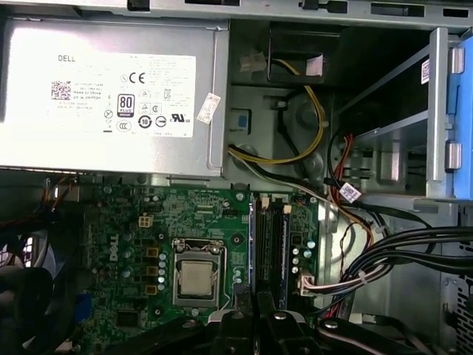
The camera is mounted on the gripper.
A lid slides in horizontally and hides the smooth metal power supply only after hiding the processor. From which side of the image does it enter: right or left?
right
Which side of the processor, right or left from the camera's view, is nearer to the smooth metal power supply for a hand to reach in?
left
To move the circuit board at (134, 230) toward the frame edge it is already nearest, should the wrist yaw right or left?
right
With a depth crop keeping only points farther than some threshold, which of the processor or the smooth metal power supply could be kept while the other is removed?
the processor
